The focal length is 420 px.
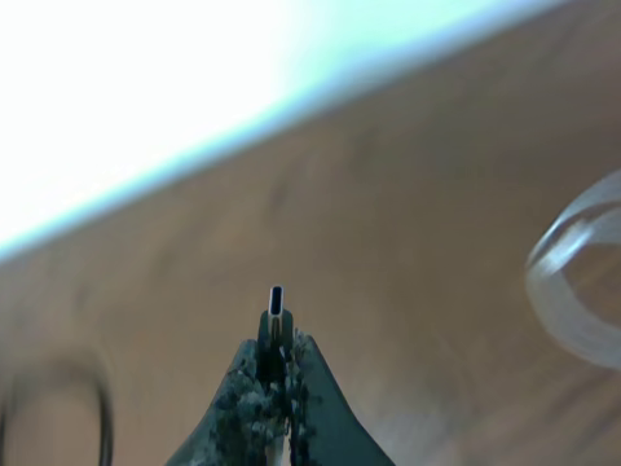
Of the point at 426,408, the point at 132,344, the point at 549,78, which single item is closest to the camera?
the point at 426,408

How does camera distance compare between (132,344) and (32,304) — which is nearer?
(132,344)

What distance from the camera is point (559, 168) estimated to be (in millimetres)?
353

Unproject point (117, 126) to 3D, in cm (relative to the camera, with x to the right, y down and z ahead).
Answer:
(-18.4, -10.1, 38.0)

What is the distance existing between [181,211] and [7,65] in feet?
0.640

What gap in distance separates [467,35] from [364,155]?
14.7 cm

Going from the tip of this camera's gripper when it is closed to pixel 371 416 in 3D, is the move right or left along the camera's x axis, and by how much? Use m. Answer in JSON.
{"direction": "right", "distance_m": 0.058}

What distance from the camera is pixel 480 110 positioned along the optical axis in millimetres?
380

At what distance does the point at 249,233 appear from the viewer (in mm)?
401

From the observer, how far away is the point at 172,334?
393 millimetres

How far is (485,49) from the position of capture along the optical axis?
39.3cm

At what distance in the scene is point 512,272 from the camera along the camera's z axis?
1.118ft

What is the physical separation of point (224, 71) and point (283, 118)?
8.3cm

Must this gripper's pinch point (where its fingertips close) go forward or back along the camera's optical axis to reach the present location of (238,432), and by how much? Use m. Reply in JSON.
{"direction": "back", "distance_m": 0.032}

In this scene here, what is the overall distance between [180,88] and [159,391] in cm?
27.9

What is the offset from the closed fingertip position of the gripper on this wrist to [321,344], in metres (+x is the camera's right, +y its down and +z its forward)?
(0.019, 0.060, 0.265)

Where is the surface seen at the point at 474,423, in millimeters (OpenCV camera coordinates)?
(119, 140, 320)

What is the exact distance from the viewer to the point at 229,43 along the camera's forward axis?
1.105 ft

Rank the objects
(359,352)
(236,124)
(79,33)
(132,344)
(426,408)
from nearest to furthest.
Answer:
(79,33) < (426,408) < (359,352) < (132,344) < (236,124)

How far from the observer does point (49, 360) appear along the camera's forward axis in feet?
1.370

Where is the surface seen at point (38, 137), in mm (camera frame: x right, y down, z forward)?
(-251, -88, 361)

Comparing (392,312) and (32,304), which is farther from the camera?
(32,304)

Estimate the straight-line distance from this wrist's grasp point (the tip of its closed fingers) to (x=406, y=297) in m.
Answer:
0.275

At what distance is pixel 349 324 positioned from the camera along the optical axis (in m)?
0.358

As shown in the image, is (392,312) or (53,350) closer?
(392,312)

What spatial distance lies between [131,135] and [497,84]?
1.118 feet

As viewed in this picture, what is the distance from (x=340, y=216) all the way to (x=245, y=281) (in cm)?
10.7
